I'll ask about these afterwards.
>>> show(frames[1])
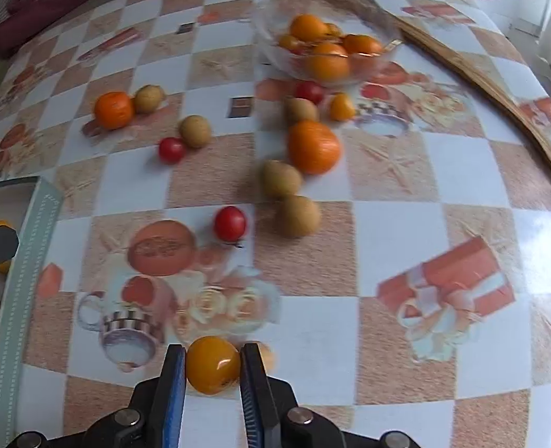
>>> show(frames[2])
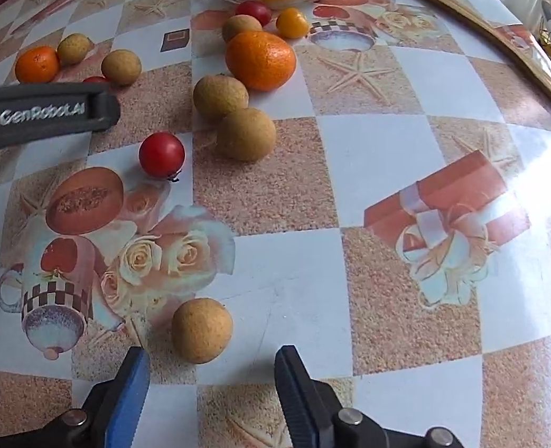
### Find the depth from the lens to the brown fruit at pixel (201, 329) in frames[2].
10.9 centimetres

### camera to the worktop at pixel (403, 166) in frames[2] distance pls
15.4 centimetres

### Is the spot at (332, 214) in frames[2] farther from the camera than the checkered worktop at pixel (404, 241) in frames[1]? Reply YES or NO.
NO

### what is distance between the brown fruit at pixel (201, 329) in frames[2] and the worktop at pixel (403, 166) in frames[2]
12.2 centimetres

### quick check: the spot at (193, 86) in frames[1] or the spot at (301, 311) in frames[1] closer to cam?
The spot at (301, 311) in frames[1]

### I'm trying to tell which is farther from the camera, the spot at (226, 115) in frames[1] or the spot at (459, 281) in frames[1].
The spot at (226, 115) in frames[1]

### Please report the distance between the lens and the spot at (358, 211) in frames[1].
21.0 centimetres

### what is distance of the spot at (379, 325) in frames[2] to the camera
12.8 centimetres

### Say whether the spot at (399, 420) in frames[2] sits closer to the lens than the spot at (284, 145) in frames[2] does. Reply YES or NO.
YES

